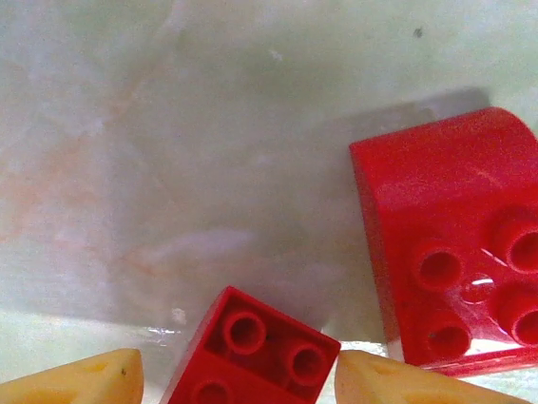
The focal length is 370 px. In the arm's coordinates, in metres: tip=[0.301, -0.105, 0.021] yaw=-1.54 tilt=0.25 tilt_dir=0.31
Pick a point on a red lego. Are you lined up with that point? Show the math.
Red lego: at (448, 187)
Where the gripper would land: (238, 344)
Offset right in the image ≈ 0.041 m
Offset up in the image ≈ 0.043 m
Image right, in the arm's axes = (cos(yaw), sin(yaw)) = (cos(-1.54), sin(-1.54)) = (0.031, -1.000)
Image up, in the arm's axes = (-sin(yaw), cos(yaw)) = (1.000, 0.031)
Move = offset right · image right + offset up · image up = 0.041 · (0.031, -1.000) + 0.043 · (1.000, 0.031) = (0.044, -0.040) m
Target = tip + move = (0.301, -0.105) + (0.044, -0.040) = (0.345, -0.145) m
Length of the move = √(0.044² + (-0.040)²) = 0.059 m
Lined up (within 0.02 m)? 0.059 ≥ 0.02, so no
